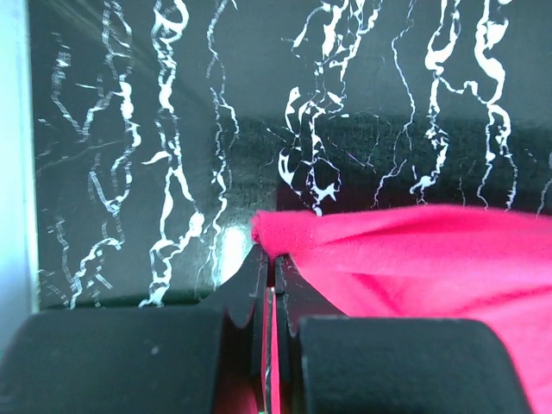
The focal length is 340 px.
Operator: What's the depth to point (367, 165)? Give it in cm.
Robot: 27.8 centimetres
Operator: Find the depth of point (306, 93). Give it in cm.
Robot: 27.2 centimetres
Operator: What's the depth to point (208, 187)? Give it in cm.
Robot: 28.2 centimetres
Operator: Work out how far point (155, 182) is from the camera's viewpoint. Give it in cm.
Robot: 28.2 centimetres
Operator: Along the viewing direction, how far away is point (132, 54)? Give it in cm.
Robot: 27.1 centimetres
